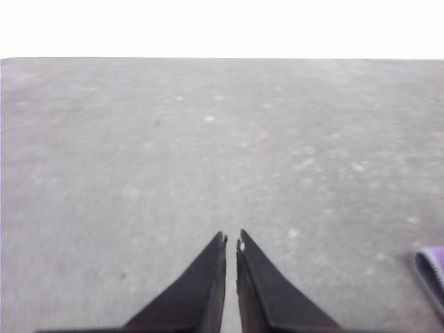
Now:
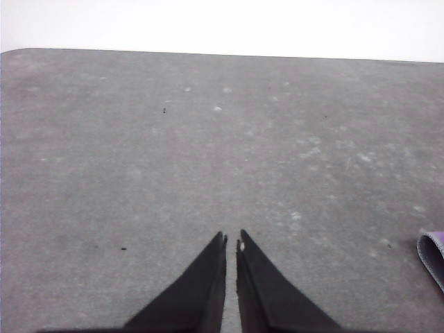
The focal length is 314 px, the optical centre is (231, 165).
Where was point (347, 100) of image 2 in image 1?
[339, 105]
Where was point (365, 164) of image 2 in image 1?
[359, 174]
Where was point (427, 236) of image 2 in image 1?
[421, 253]
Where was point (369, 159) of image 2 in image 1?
[363, 169]
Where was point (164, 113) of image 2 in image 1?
[158, 126]
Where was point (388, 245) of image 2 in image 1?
[384, 261]
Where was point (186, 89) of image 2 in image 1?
[179, 99]
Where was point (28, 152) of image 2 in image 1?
[21, 174]
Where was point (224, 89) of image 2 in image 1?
[216, 97]
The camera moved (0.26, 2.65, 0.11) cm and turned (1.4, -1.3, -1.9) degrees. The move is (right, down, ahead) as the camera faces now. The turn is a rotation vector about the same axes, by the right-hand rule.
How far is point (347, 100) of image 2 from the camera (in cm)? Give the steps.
Match in image 1: (339, 105)
Lens distortion: small
With the camera's turn undone = (339, 105) rotated by (-1.4, 1.3, 1.9) degrees = (348, 116)
Disparity in y = 116 − 100 = 16 px
Pixels from centre = 116 − 165 = -49 px
Depth = (focal length × move down − pixels from centre × move ahead) / disparity = (314 × 2.65 − (-49) × 0.11) / 16 = (832.1 − (-5.39)) / 16 = 837.49 / 16 = 52.3 cm
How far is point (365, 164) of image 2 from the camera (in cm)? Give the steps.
Match in image 1: (359, 174)
Lens distortion: small
With the camera's turn undone = (359, 174) rotated by (-1.4, 1.3, 1.9) degrees = (367, 186)
Disparity in y = 186 − 164 = 22 px
Pixels from centre = 186 − 165 = 21 px
Depth = (focal length × move down − pixels from centre × move ahead) / disparity = (314 × 2.65 − 21 × 0.11) / 22 = (832.1 − 2.31) / 22 = 829.79 / 22 = 37.7 cm
